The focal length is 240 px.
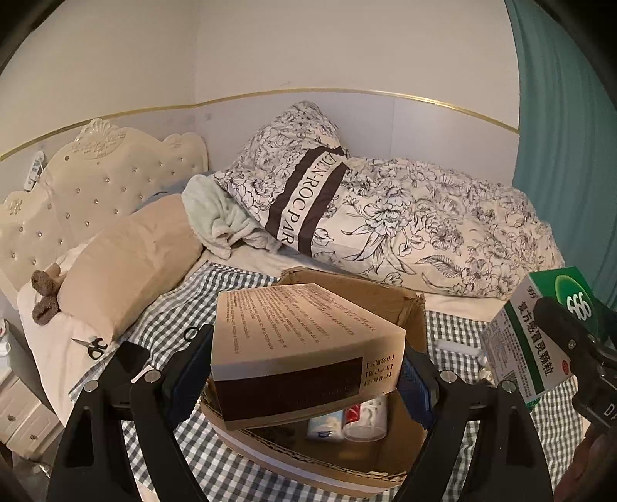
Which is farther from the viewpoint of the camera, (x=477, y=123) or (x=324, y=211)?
(x=477, y=123)

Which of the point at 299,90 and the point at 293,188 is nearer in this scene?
the point at 293,188

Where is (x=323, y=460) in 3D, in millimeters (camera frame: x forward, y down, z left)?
(250, 275, -34)

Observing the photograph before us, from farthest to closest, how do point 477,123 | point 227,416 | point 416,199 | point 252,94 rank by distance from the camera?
point 252,94
point 477,123
point 416,199
point 227,416

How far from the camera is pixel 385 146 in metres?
1.084

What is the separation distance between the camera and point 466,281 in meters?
0.503

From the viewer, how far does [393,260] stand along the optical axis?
54.4 cm

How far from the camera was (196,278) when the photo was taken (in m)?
0.604

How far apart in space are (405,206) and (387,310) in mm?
339

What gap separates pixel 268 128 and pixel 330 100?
0.513 metres

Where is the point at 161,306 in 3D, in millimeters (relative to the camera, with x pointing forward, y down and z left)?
(481, 97, 319)

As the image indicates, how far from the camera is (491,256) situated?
1.652 feet

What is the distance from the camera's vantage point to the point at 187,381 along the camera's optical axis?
7.1 centimetres

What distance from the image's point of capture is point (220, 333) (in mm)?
88

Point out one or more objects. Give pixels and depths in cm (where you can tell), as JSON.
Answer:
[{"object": "teal curtain", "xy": [567, 155]}, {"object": "checked blanket", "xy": [238, 463], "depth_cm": 23.9}, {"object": "small pale packet", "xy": [326, 424], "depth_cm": 27.9}, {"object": "beige pillow", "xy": [131, 270], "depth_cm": 47.2}, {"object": "floral duvet", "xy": [423, 231], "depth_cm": 54.0}, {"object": "open cardboard container", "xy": [404, 308], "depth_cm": 35.4}]

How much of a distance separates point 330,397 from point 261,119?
153.5 cm

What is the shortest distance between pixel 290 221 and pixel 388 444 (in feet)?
1.691

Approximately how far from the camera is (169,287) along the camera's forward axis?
1.778 feet
